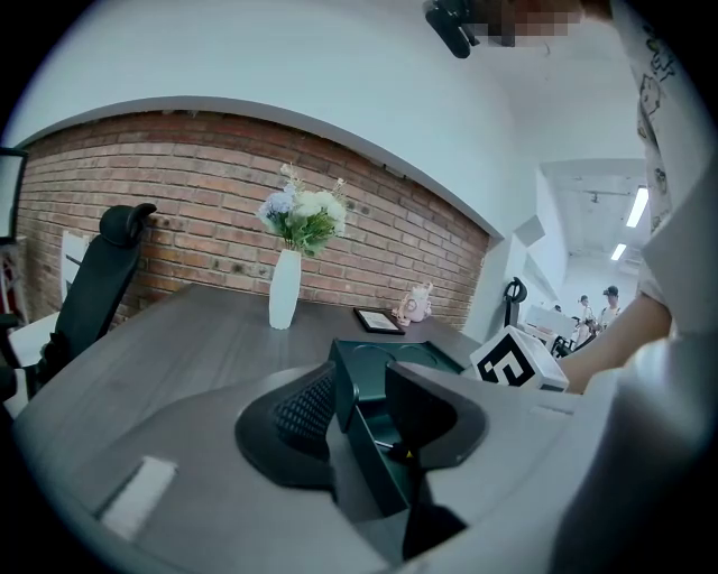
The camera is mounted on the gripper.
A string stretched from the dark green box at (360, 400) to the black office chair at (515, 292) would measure 139.3 cm.
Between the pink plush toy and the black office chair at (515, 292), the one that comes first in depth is the pink plush toy.
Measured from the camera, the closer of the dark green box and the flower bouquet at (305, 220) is the dark green box.
